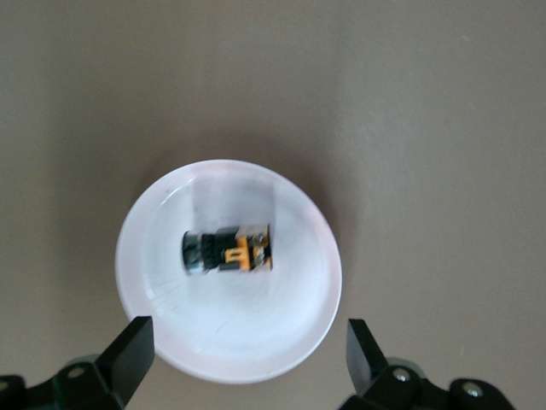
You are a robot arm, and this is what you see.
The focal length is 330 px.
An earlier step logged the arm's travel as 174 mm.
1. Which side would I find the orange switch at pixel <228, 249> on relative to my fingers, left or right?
Left.
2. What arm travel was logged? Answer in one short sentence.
The logged arm travel was 174 mm.
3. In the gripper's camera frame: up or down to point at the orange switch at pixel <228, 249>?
Up.
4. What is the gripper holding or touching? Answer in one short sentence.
The gripper isn't holding or touching anything.
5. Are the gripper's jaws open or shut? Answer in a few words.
Open, spread apart
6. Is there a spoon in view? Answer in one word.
No
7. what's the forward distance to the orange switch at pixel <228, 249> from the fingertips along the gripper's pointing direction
About 3.1in.
